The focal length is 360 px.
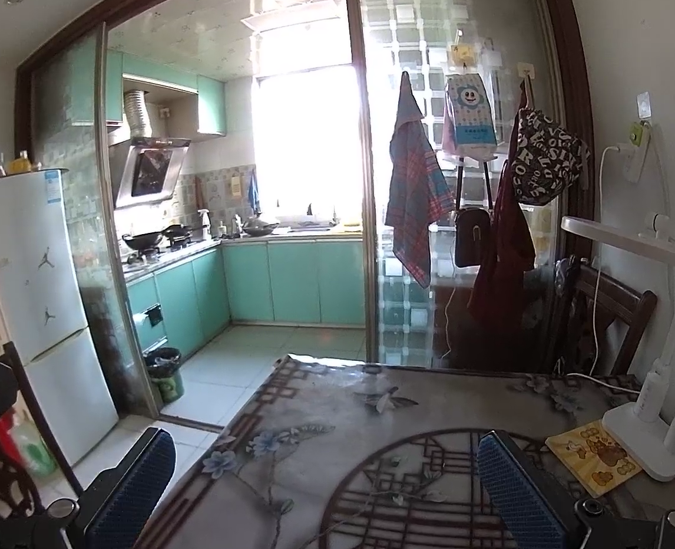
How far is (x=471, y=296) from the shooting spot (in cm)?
112.1

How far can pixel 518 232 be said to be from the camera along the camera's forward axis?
98.6 centimetres

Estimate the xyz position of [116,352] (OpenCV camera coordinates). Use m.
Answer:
(-1.261, 0.413, 1.747)

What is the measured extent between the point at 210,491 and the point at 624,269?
1082 millimetres

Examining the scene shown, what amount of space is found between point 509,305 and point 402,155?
59.8 centimetres

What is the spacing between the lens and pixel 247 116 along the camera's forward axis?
317.7cm

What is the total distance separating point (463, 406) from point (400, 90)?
0.94 meters

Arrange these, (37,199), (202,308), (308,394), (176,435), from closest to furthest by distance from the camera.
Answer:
(308,394), (37,199), (176,435), (202,308)

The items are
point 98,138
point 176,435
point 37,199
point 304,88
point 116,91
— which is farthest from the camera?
point 304,88

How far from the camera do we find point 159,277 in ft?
7.21

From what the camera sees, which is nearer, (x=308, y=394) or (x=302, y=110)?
(x=308, y=394)

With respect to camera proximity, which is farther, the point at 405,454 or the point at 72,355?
the point at 72,355

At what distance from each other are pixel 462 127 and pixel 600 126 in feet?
1.51

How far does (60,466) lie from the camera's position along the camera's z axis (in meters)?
0.54

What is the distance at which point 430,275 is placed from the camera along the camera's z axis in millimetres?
1214

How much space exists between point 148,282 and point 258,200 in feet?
4.90

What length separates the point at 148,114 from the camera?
2.59 metres

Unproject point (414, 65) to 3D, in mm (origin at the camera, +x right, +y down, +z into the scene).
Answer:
(260, -711, 1055)

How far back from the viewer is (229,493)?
0.44 metres

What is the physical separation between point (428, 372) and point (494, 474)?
2.308 feet

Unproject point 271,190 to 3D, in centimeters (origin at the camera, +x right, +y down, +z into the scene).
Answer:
(-60.4, -79.6, 328.7)

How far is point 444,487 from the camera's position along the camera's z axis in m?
0.44

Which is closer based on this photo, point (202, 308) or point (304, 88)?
point (202, 308)
